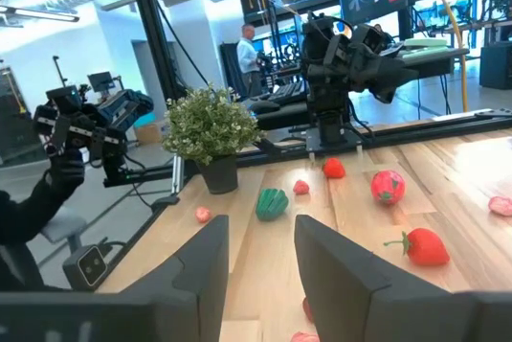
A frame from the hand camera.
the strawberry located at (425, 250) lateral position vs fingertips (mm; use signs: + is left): -190
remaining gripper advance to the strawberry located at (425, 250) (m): 0.18
